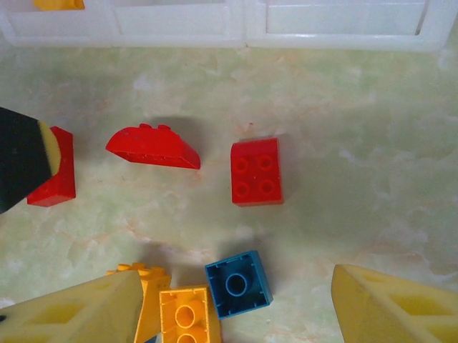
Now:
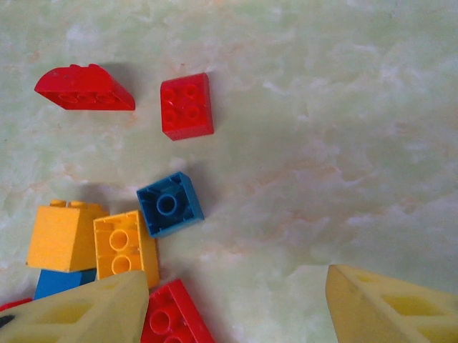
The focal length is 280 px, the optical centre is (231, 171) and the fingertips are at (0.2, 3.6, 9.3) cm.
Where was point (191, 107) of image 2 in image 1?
[266, 181]
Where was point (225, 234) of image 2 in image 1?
[294, 316]
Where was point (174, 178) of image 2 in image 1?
[245, 257]
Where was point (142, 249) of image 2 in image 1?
[209, 330]
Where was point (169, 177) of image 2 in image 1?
[239, 255]
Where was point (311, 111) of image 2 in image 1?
[394, 189]
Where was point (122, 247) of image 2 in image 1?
[188, 325]
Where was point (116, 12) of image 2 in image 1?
[183, 63]
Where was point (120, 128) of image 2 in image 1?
[184, 187]
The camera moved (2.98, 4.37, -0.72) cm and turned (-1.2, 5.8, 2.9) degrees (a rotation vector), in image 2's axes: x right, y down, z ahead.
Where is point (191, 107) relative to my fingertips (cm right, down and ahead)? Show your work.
Match in image 1: (266, 181)
Lens distortion: small
With the camera's turn undone = (266, 181) rotated by (1.2, -5.8, -2.9) degrees = (238, 174)
Shift in y = 174 - 107 = 67 px
Pixels from centre = 174 - 171 = 3 px
Depth = (focal length × move down - pixels from centre × move ahead) / shift = (280 × 4.37 - 3 × (-0.72)) / 67 = (1223.6 - (-2.16)) / 67 = 1225.76 / 67 = 18.3 cm
Right of the camera = (x - centre x) × depth / focal length = (191 - 231) × 18.3 / 280 = -2.6 cm
Down from the camera = (y - centre y) × depth / focal length = (107 - 171) × 18.3 / 280 = -4.2 cm
From the fingertips = (right, down, depth) - fingertips = (-2.6, -4.2, 18.3) - (0.2, 3.6, 9.3) = (-2.8, -7.8, 9.0) cm
Between the fingers? no
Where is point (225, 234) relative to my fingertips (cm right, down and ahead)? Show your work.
Match in image 1: (294, 316)
Lens distortion: small
With the camera's turn undone = (294, 316) rotated by (1.2, -5.8, -2.9) degrees = (271, 304)
Shift in y = 304 - 234 = 70 px
Pixels from centre = 304 - 171 = 133 px
Depth = (focal length × move down - pixels from centre × move ahead) / shift = (280 × 4.37 - 133 × (-0.72)) / 70 = (1223.6 - (-95.76)) / 70 = 1319.36 / 70 = 18.8 cm
Right of the camera = (x - centre x) × depth / focal length = (225 - 231) × 18.8 / 280 = -0.4 cm
Down from the camera = (y - centre y) × depth / focal length = (234 - 171) × 18.8 / 280 = 4.2 cm
From the fingertips = (right, down, depth) - fingertips = (-0.4, 4.2, 18.8) - (0.2, 3.6, 9.3) = (-0.6, 0.6, 9.5) cm
Between the fingers? no
